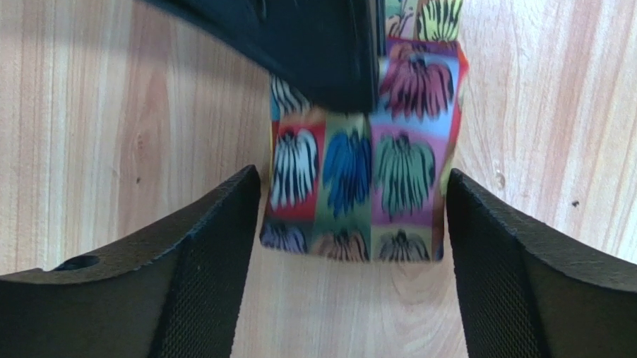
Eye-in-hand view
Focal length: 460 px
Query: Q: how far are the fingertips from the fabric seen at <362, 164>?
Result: 1.2 in.
